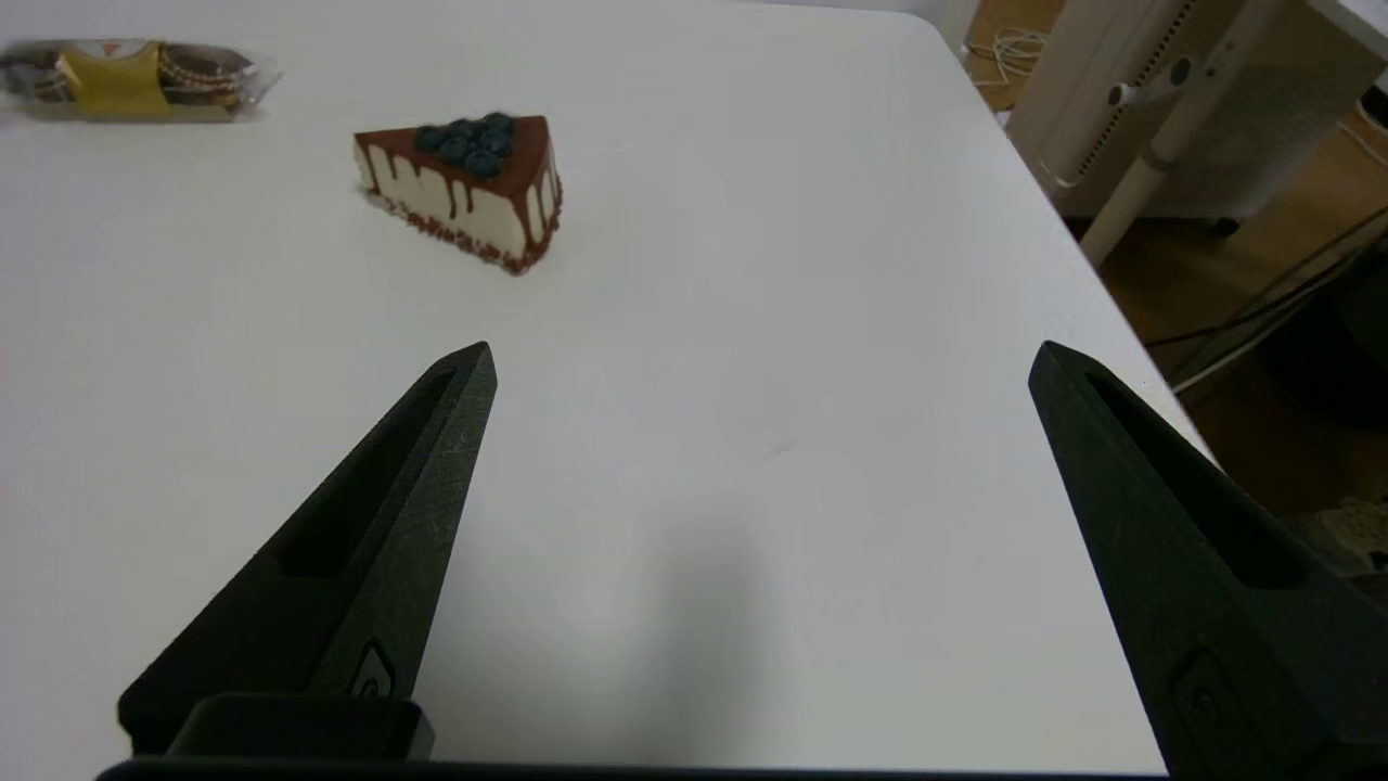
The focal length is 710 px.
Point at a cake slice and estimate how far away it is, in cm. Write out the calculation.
Location: (460, 175)
Endpoints: (451, 124), (469, 252)
Span in pixels = √((469 - 451)² + (252 - 124)²) = 129 px
Real span ≈ 5.8 cm
Depth = focal length × real span / span in pixels = 710 × 5.8 / 129 = 31.9 cm
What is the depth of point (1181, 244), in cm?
174.7
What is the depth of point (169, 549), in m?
0.24
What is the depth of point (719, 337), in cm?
33.2
